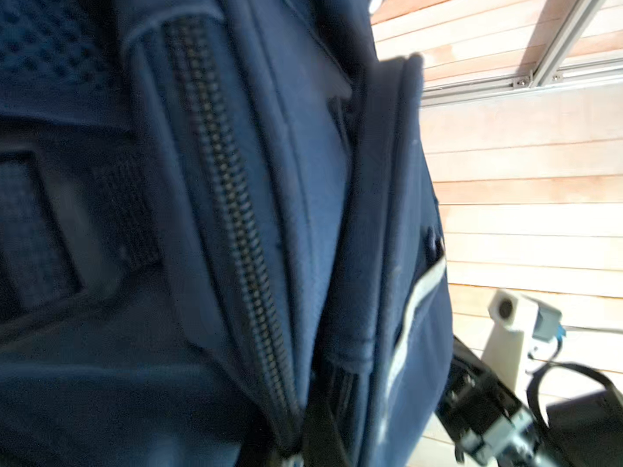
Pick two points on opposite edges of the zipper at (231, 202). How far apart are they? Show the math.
Real size ≈ 8.7 cm
Endpoints: (181, 17), (297, 442)
Size in pixels = √((297 - 181)² + (442 - 17)²) = 441 px
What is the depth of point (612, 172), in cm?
62.9
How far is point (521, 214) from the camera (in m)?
0.689
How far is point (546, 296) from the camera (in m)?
0.656
